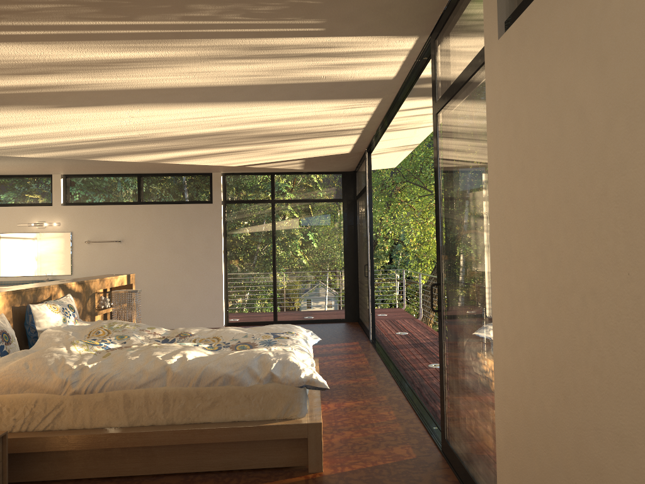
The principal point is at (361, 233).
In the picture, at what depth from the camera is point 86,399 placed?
3012 millimetres

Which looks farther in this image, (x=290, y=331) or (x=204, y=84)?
(x=290, y=331)

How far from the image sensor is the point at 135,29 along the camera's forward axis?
2.55m

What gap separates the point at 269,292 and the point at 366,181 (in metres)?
2.84

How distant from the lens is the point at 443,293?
3.18m

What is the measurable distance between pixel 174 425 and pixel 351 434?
1.15 m

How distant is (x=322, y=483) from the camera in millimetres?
2887

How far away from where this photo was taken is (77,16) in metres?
2.33

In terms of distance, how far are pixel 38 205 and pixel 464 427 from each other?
829 centimetres

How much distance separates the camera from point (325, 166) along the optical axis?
8143mm

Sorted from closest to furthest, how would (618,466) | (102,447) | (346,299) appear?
(618,466)
(102,447)
(346,299)

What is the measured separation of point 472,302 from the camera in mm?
2607

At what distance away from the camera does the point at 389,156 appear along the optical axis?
330 inches

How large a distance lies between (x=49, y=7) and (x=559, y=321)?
2.24 m

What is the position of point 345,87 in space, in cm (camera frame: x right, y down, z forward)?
(-12, -109, 414)

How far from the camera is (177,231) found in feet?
29.0

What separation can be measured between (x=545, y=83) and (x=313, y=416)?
2251mm

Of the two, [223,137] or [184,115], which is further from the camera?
[223,137]

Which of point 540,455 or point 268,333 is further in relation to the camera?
point 268,333

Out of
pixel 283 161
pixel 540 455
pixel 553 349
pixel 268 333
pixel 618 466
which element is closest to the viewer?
pixel 618 466

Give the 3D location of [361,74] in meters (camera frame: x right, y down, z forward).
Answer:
(0.00, -1.11, 3.88)

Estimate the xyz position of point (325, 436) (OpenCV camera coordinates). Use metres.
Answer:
(-0.24, 1.31, 3.61)

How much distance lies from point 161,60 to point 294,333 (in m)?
2.14
